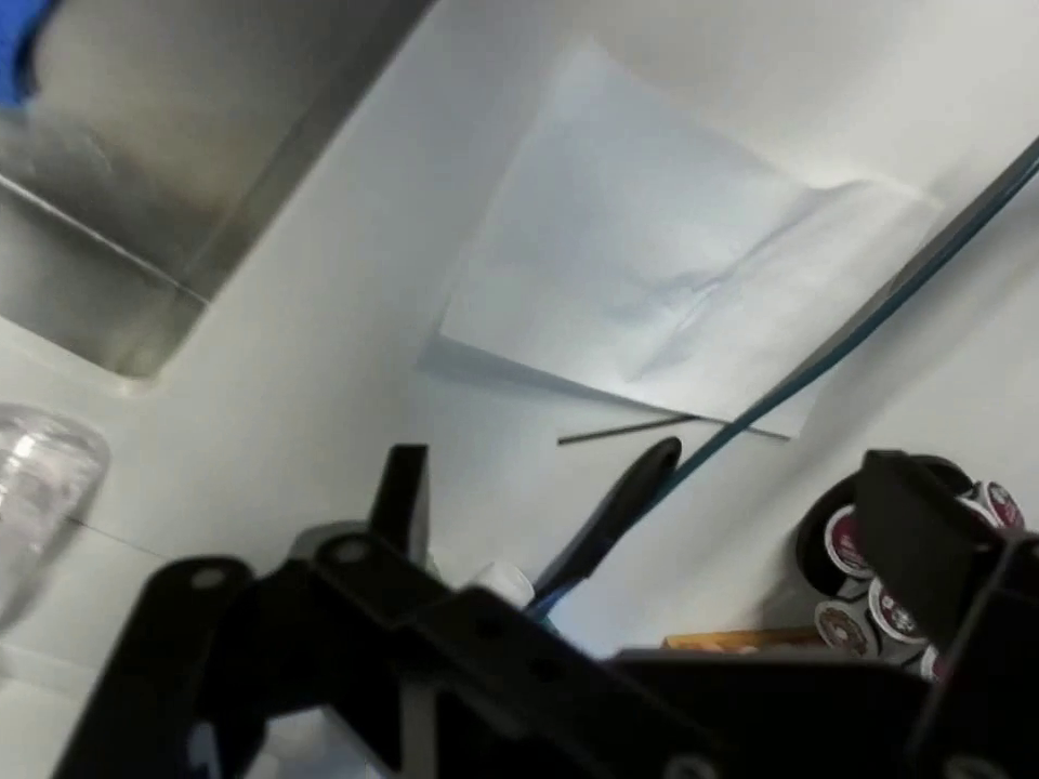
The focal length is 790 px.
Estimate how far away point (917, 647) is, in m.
0.510
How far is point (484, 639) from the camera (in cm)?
8.9
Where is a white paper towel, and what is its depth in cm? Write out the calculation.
Position in the image: (671, 268)
Opposite edges: (625, 396), (741, 147)
Apparent span = √((741 − 625)² + (396 − 147)²) = 275 px
True span ≈ 16.5 cm
Distance from the camera = focal length × true span / apparent span = 790 × 16.5 / 275 = 47.4 cm
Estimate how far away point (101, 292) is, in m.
0.589
